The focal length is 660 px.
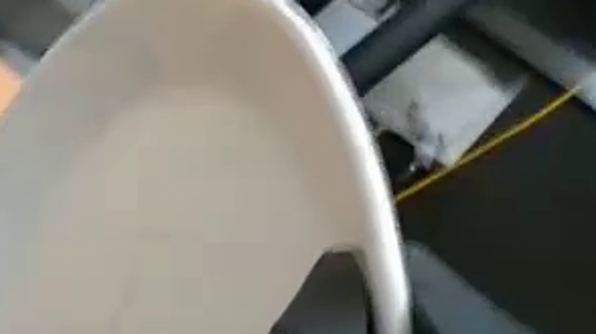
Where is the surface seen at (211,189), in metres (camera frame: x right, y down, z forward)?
(-0.021, 0.005, 0.163)

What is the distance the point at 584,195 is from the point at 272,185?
11.653 ft

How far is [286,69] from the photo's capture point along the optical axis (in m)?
0.138

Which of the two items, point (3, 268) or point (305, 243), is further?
point (3, 268)

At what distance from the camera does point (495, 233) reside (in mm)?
3423

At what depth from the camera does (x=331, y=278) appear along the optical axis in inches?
3.48

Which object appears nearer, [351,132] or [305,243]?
[351,132]

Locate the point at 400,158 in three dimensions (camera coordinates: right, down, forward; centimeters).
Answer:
(61.3, -4.9, 393.3)

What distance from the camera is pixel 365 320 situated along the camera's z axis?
76 millimetres

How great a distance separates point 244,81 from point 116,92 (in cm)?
5.4

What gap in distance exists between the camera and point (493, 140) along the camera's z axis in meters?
3.667

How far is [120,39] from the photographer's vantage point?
0.184 metres

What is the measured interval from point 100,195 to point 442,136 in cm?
372.5

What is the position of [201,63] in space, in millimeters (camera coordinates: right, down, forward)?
(-25, -27, 170)

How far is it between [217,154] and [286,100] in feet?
0.096

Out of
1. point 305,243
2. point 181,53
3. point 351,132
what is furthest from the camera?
point 181,53

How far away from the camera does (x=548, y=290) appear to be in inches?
126.61

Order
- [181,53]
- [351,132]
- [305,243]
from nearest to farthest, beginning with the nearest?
1. [351,132]
2. [305,243]
3. [181,53]

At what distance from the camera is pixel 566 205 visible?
3.378 m

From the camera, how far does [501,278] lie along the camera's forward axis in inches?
130.50

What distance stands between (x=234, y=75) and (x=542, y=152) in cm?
363.9

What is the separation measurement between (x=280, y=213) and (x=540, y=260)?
3.412 metres
